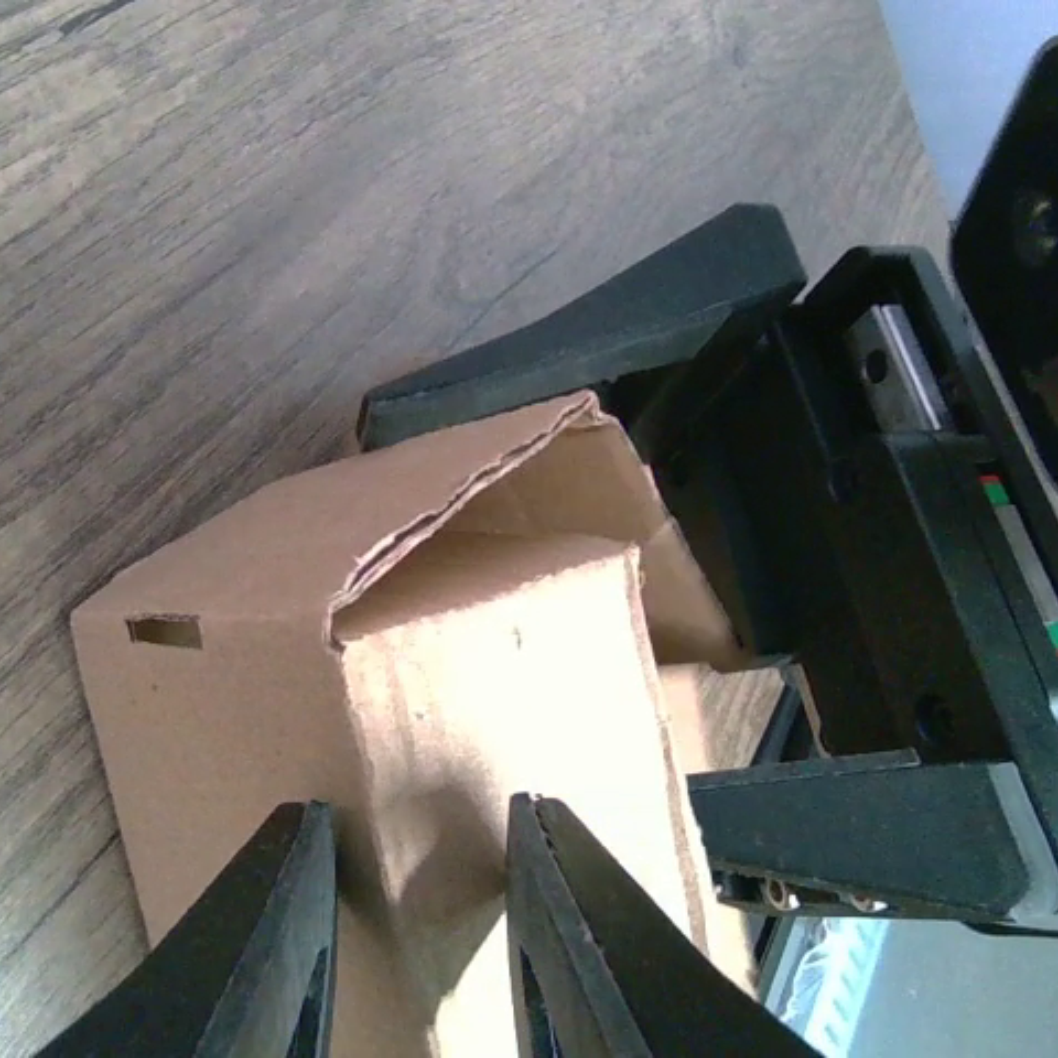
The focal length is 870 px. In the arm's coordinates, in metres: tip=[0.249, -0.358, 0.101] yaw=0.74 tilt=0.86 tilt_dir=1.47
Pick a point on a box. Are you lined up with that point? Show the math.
Box: pixel (415, 633)
Spot straight below the gripper: (422, 851)
Offset right in the image: about -0.005 m
Offset up in the image: about 0.025 m
Image right, in the arm's axes = (cos(yaw), sin(yaw)) = (cos(0.74), sin(0.74)) = (0.738, 0.674)
Image up, in the arm's axes = (-sin(yaw), cos(yaw)) = (-0.674, 0.738)
Move = offset right * image right + offset up * image up = -0.005 * (0.738, 0.674) + 0.025 * (-0.674, 0.738) = (-0.021, 0.015) m
Target = tip + move = (0.249, -0.358) + (-0.021, 0.015) = (0.228, -0.343) m
Length of the move = sqrt((-0.021)^2 + 0.015^2) = 0.026 m
Lined up (within 0.02 m)? 0.026 >= 0.02, so no
